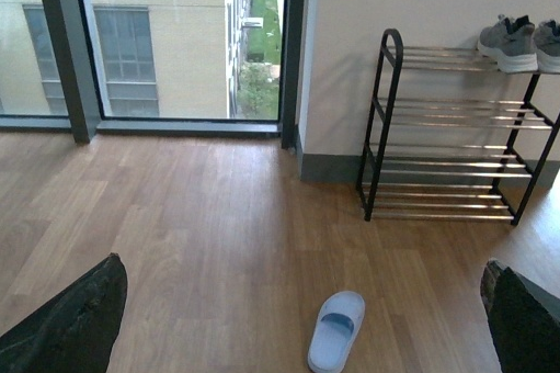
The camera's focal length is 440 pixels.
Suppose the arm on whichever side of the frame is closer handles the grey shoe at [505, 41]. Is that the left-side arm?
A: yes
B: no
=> B: no
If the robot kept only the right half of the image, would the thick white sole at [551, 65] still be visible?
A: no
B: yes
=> B: yes
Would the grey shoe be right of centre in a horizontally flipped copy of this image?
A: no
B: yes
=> A: no
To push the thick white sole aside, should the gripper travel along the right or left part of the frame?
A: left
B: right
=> B: right
